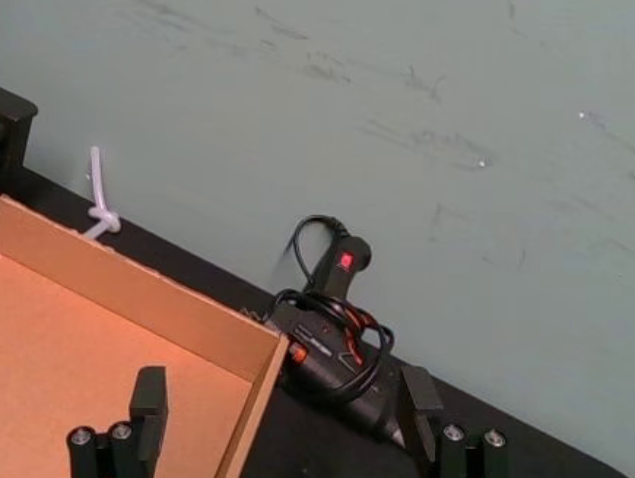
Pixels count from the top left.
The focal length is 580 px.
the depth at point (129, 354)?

roughly 32.1 centimeters

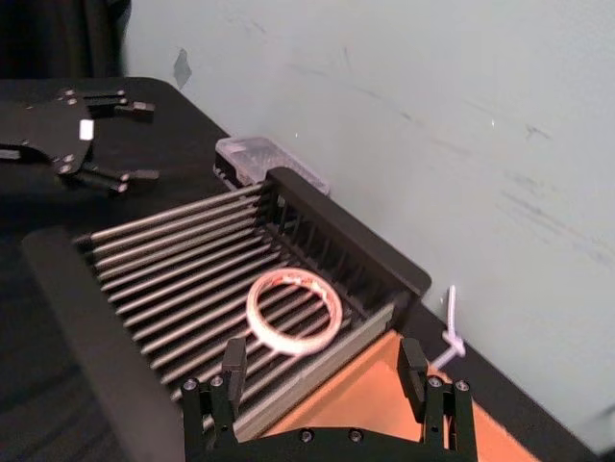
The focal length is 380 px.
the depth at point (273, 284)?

roughly 38.7 centimeters

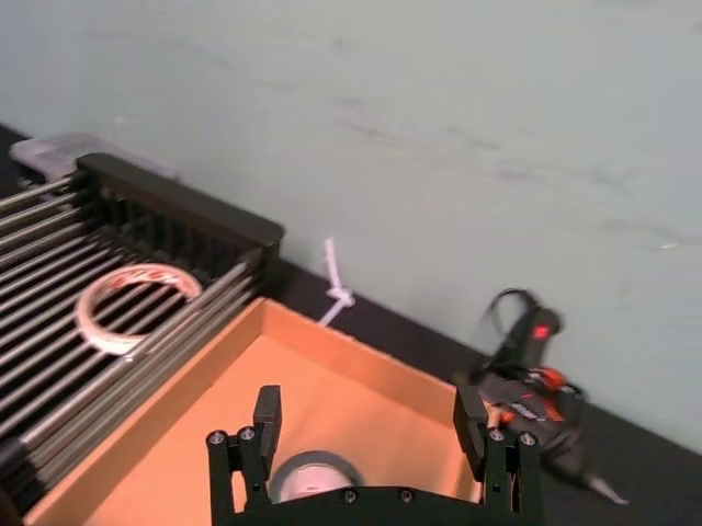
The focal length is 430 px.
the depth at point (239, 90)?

roughly 39.5 centimeters

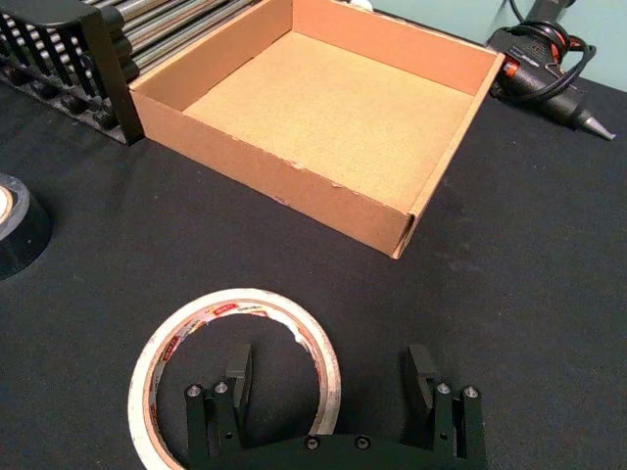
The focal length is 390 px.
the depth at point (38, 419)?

roughly 16.5 centimeters

